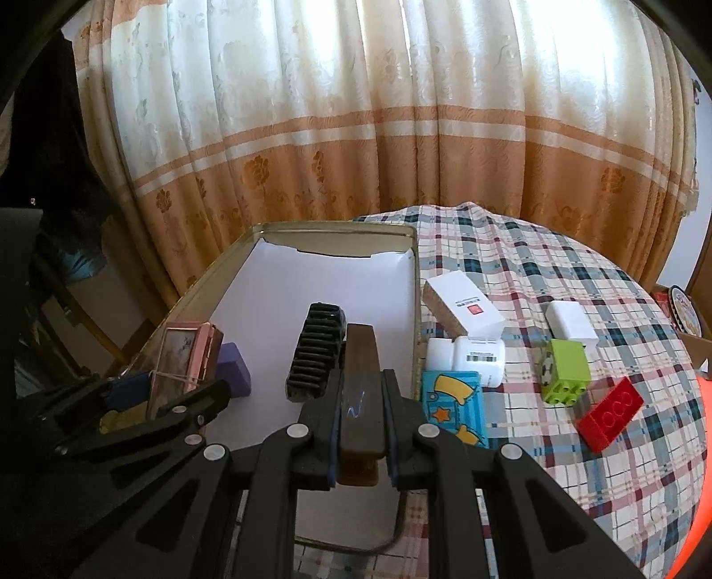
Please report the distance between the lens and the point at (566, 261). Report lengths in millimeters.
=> 285 millimeters
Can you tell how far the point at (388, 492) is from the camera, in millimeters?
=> 128 millimeters
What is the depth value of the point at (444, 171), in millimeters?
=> 504 millimeters
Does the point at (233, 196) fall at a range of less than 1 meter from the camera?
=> yes
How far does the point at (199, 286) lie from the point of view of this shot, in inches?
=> 8.9 inches
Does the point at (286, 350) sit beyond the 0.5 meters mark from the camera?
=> no
